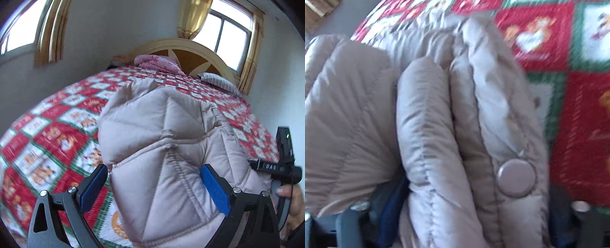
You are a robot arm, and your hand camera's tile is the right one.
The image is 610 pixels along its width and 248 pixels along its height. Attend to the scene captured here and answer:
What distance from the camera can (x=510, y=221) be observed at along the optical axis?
0.245 feet

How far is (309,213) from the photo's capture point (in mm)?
69

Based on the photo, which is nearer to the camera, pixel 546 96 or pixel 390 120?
pixel 390 120

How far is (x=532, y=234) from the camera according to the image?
0.069 meters

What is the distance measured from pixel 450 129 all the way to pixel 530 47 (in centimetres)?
12.5

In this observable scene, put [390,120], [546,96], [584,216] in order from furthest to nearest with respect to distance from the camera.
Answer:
[546,96]
[390,120]
[584,216]

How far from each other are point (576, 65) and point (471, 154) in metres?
0.109

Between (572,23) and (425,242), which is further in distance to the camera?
(572,23)

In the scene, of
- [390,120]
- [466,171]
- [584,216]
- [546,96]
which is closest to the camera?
[584,216]

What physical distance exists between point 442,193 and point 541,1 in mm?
228

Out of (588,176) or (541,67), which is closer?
(588,176)

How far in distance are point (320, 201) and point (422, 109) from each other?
0.073 m

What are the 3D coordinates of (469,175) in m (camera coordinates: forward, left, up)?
(0.089, -0.005, -0.022)

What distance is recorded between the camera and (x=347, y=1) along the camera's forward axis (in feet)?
3.842

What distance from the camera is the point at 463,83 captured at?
10.4 centimetres

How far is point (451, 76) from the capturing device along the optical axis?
109 mm

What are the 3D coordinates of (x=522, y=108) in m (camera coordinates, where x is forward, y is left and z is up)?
(0.091, -0.028, 0.007)

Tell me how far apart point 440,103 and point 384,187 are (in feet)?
0.154

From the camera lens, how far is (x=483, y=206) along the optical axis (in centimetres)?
8.2

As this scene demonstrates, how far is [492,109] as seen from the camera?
3.53 inches

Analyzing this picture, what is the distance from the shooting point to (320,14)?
101.3cm

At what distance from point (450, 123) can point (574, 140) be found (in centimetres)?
7.6

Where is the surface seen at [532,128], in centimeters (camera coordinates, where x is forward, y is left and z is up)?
(8.8, -3.2, -0.2)
